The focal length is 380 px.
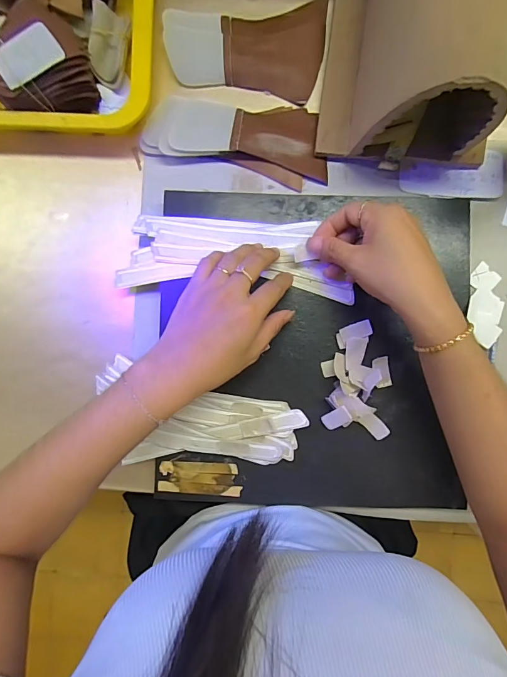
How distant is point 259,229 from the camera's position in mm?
367

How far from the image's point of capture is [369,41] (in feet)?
1.218

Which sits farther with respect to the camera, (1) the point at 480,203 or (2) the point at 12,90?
(1) the point at 480,203

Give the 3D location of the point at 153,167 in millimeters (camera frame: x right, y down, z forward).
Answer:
(-104, -177, 397)

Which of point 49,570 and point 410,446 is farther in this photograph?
point 49,570

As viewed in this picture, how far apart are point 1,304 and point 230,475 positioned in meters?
0.296

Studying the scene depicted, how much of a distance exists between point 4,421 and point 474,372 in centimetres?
45.7

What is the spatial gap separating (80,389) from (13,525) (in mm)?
150

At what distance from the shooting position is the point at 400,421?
0.364m

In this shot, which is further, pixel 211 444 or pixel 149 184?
pixel 149 184

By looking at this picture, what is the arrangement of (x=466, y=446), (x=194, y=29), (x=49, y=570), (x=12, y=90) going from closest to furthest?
(x=466, y=446) → (x=12, y=90) → (x=194, y=29) → (x=49, y=570)

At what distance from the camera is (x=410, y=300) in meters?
0.281

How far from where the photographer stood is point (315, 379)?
36.9 cm

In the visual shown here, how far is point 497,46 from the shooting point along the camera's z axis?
294 millimetres

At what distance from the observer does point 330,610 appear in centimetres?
20.5

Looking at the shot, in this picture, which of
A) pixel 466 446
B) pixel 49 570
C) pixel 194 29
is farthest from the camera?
pixel 49 570

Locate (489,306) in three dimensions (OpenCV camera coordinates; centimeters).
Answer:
(23.9, -3.2, 38.1)

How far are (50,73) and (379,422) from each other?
0.435m

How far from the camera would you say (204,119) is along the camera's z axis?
0.379 m

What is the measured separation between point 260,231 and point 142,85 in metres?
0.176

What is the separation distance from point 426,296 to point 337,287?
102mm

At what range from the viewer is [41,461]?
28.0 cm

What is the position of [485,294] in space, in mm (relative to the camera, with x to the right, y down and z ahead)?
(236, -44, 383)
